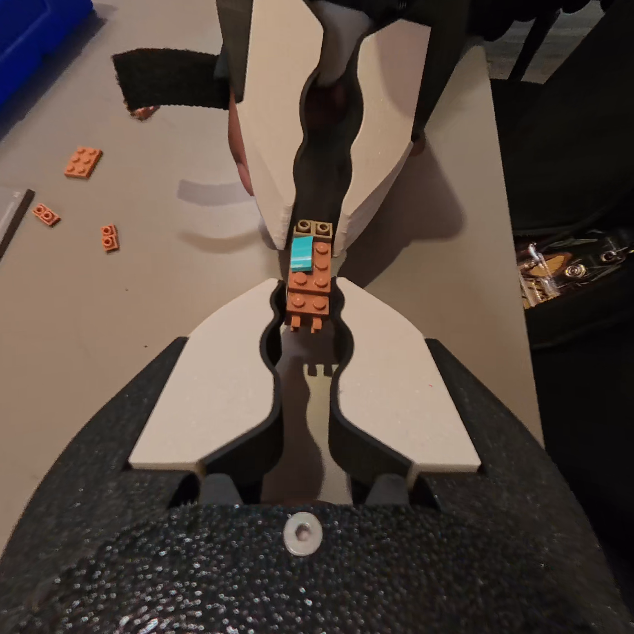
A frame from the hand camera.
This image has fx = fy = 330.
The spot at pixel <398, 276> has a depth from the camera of 7 inches.
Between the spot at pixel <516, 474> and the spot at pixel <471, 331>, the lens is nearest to the spot at pixel <516, 474>.
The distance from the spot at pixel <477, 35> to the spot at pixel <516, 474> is 13 inches.
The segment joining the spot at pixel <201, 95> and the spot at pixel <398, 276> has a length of 5 inches.
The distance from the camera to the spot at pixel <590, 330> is 7 inches.
